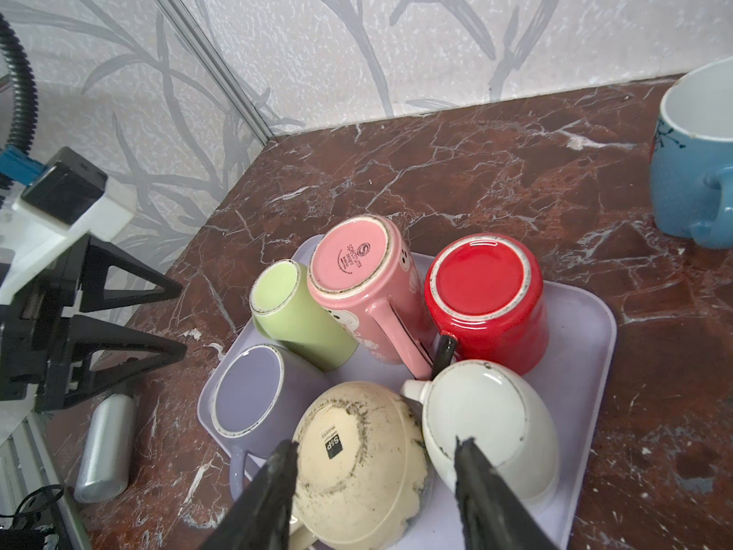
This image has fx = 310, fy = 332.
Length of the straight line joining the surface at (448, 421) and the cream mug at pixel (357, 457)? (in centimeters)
Around 6.2 centimetres.
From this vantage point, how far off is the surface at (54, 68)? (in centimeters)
Around 54.2 centimetres.
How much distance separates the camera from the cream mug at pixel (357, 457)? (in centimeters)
Around 18.6 centimetres.
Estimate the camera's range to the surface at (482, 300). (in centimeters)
Around 21.2 centimetres.
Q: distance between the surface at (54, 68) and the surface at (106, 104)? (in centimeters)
Around 7.5 centimetres.
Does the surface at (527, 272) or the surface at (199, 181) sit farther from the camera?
The surface at (199, 181).
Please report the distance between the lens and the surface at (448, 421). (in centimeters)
Around 16.2 centimetres.
